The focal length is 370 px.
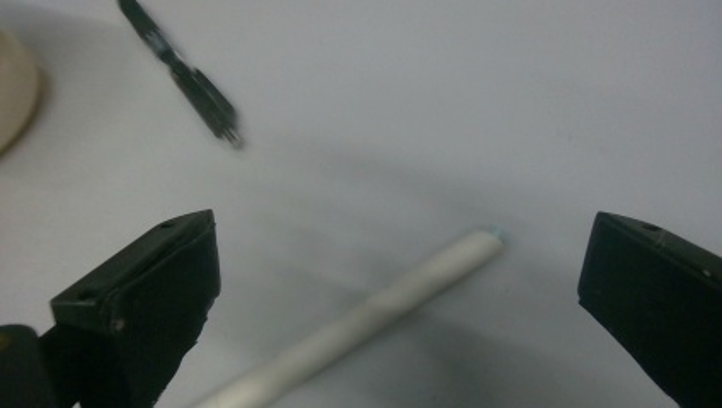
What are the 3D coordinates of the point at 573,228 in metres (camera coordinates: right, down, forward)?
(0.089, 0.011, 0.155)

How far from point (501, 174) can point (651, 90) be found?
3.61 inches

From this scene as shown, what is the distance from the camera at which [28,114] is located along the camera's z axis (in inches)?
7.39

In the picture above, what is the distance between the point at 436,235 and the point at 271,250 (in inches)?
2.78

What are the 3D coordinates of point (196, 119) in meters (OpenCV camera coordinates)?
(-0.084, -0.043, 0.190)

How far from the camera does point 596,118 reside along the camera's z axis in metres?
0.177

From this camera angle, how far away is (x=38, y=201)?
174 mm

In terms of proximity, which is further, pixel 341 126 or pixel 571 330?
pixel 341 126

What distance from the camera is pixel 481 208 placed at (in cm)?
16.1

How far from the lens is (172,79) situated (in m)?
0.201

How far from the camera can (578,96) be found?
0.183 meters

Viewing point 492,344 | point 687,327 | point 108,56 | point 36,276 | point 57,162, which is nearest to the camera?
point 687,327

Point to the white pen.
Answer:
(375, 317)

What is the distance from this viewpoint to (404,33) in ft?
0.679

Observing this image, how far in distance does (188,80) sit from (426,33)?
13.1 centimetres

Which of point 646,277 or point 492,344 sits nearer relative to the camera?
point 646,277

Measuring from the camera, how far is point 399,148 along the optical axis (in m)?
0.176

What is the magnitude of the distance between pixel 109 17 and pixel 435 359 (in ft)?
0.872
